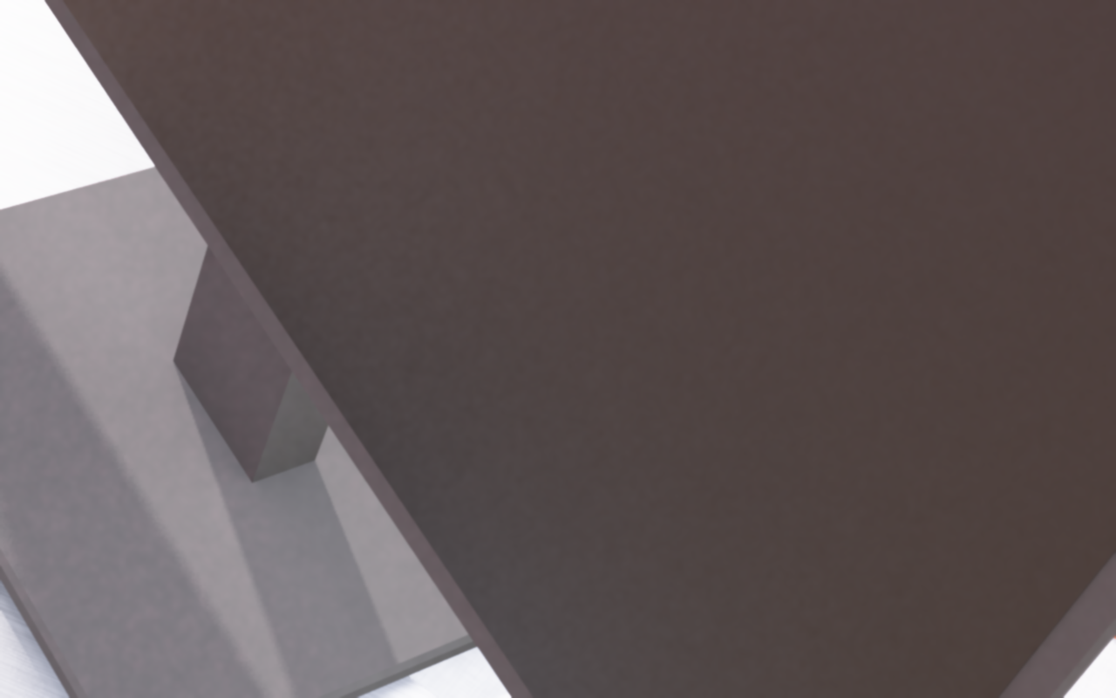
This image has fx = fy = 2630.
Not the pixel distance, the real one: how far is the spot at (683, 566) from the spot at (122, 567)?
0.243 m

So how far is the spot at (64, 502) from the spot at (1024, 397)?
0.397 m

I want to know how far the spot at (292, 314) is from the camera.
0.802 m

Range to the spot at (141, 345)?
0.901 m

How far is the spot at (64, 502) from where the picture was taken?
0.852 m

